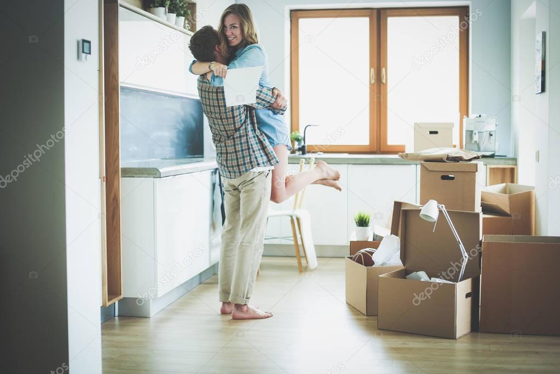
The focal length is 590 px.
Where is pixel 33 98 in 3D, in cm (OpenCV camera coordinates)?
(-80, -28, 190)

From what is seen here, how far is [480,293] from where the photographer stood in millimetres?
2861

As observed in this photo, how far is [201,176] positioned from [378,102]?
223cm

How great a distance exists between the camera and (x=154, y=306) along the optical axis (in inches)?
127

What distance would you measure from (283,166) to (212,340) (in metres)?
1.01

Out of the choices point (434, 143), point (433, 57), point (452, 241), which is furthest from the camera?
point (433, 57)

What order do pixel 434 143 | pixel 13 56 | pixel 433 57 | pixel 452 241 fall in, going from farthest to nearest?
pixel 433 57 → pixel 434 143 → pixel 452 241 → pixel 13 56

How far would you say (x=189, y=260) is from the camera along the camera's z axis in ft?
11.6

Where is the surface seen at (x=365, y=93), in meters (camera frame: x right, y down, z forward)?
(0.78, -0.85, 5.34)

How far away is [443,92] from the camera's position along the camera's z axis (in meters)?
5.26

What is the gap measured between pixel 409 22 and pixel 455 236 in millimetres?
2898

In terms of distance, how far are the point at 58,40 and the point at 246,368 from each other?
1434mm

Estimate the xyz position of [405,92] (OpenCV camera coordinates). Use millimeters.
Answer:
(1128, -850, 5285)

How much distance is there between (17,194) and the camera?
195 centimetres

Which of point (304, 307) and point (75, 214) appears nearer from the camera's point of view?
point (75, 214)

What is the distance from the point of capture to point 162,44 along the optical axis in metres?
3.67

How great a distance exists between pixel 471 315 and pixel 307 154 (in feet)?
8.03

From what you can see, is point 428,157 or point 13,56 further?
point 428,157

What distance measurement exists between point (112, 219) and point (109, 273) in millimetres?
300

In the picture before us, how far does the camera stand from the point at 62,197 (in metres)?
1.90

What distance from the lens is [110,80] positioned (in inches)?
116

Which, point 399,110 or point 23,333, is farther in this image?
point 399,110

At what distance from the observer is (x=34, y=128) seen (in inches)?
75.2
